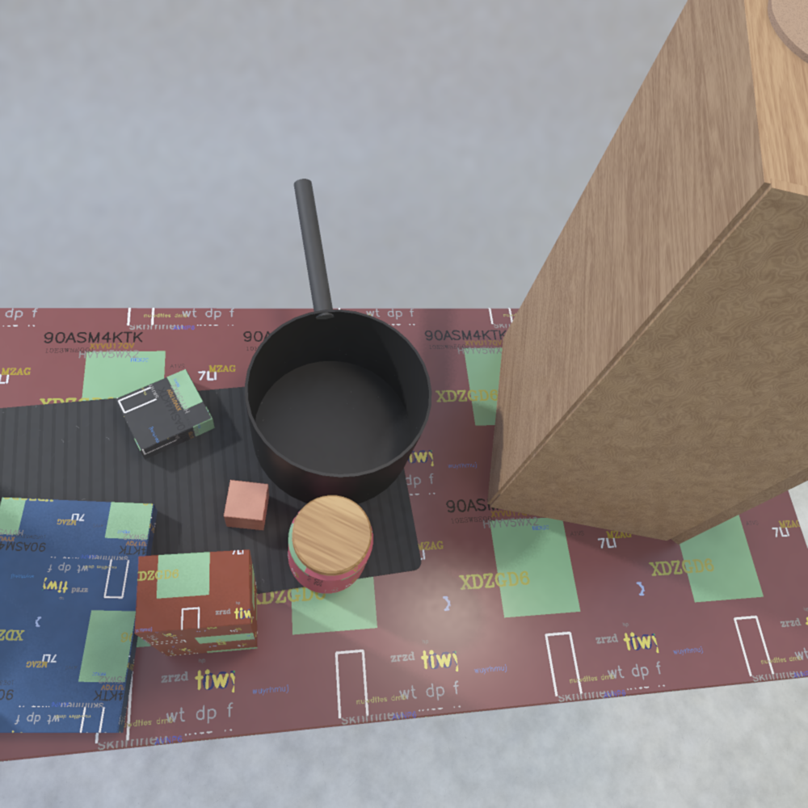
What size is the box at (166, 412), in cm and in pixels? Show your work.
Actual size ≈ 8.5 cm
Edge pixels: (130, 429), (201, 396)
Apparent size = √((201 − 130)² + (429 − 396)²) = 78 px
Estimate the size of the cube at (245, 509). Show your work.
Actual size ≈ 5.1 cm
Edge pixels: (243, 528), (249, 482)
Apparent size = √((249 − 243)² + (528 − 482)²) = 46 px
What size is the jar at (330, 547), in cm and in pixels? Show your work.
Actual size ≈ 10.6 cm
Edge pixels: (330, 495), (330, 592)
Apparent size = 592 − 495 = 97 px
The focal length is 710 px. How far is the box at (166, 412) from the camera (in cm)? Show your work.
Depth = focal length × actual size ÷ apparent size = 710 × 8.5 ÷ 78 = 77.4 cm
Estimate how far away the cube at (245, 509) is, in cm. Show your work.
Depth = focal length × actual size ÷ apparent size = 710 × 5.1 ÷ 46 = 78.7 cm
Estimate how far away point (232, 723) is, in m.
0.71
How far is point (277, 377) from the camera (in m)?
0.86
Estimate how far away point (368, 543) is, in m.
0.71
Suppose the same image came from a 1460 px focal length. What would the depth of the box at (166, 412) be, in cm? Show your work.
Depth = focal length × actual size ÷ apparent size = 1460 × 8.5 ÷ 78 = 159.1 cm
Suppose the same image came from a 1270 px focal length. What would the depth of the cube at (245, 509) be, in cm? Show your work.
Depth = focal length × actual size ÷ apparent size = 1270 × 5.1 ÷ 46 = 140.8 cm
